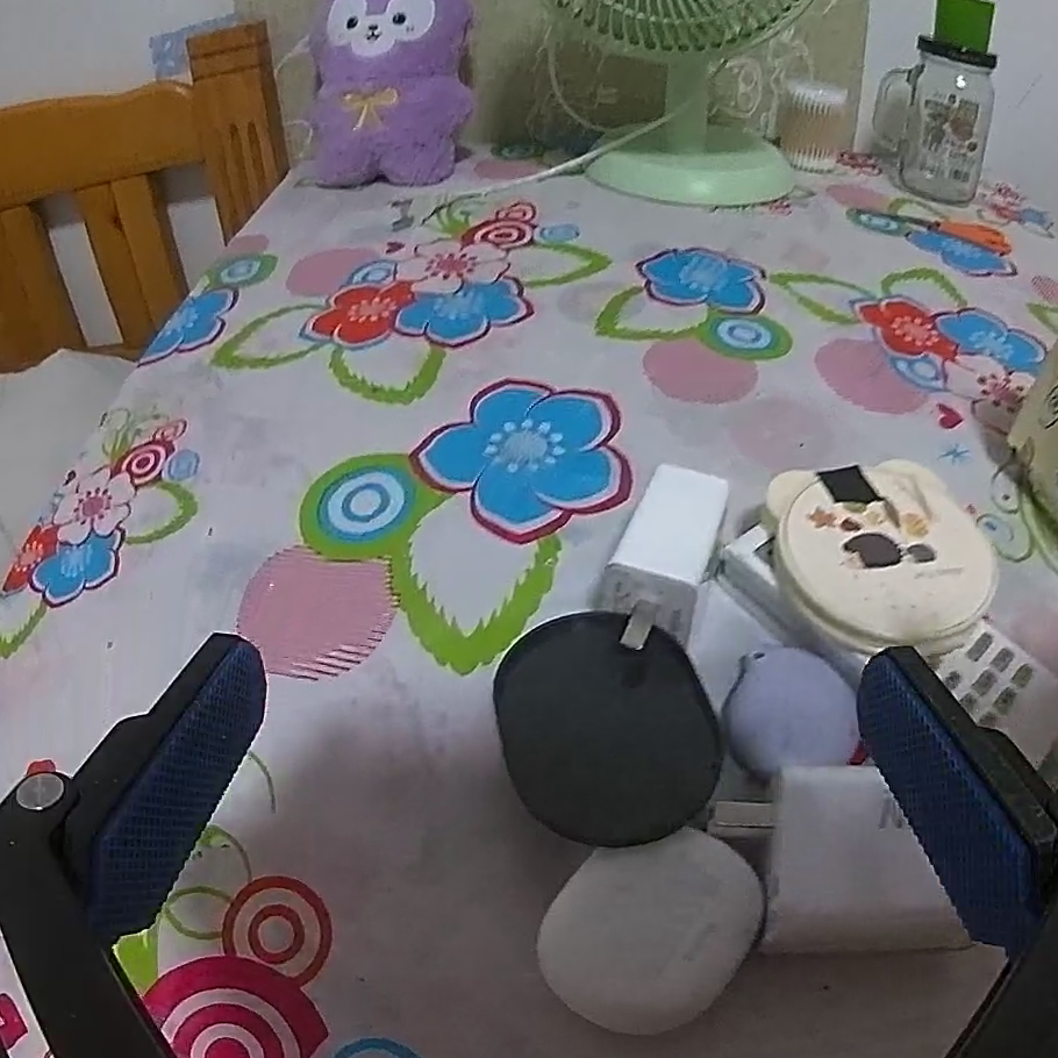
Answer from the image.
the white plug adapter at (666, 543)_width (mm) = 26
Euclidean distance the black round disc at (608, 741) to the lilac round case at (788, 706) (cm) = 5.2
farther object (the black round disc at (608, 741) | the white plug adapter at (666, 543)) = white plug adapter
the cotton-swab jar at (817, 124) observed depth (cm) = 55.1
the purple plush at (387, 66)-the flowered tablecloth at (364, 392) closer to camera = flowered tablecloth
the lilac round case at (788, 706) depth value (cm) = 18.1
